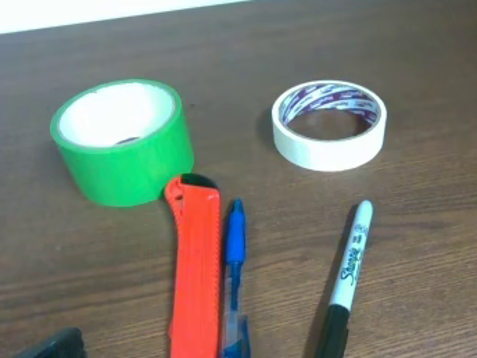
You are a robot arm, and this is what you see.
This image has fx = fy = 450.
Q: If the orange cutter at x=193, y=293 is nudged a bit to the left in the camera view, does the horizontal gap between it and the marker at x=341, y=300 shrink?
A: no
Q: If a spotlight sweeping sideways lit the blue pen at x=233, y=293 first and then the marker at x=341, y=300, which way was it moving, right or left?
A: right
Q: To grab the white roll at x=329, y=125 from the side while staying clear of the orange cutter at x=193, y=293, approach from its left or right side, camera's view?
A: right
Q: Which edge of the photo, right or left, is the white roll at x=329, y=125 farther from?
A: left
